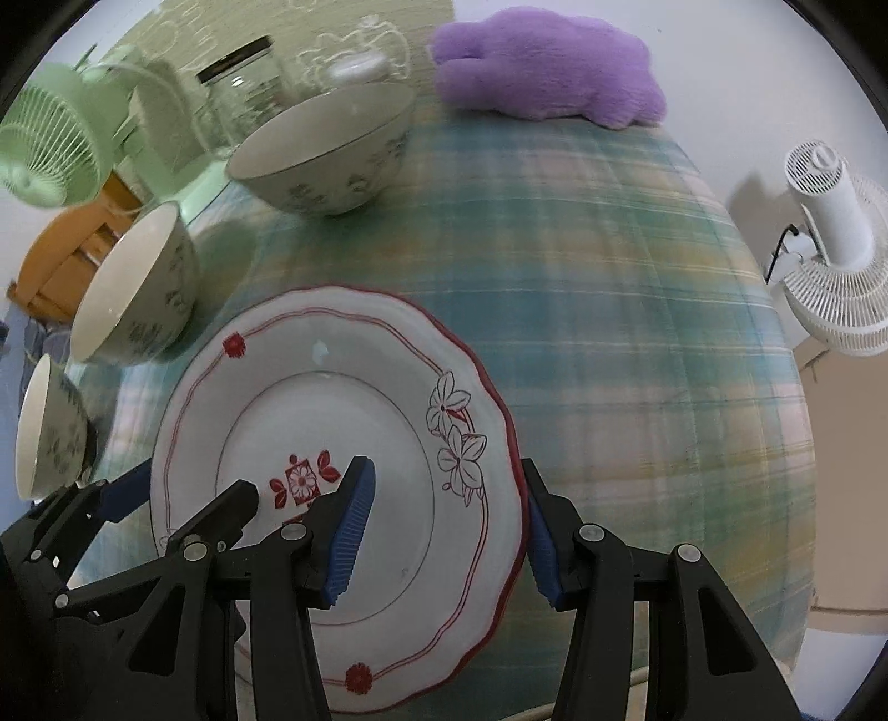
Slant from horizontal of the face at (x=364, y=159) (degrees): 74 deg
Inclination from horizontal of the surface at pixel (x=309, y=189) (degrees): 73 deg
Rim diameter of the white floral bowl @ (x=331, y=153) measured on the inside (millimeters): 111 mm
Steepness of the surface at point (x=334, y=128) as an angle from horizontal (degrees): 51 deg
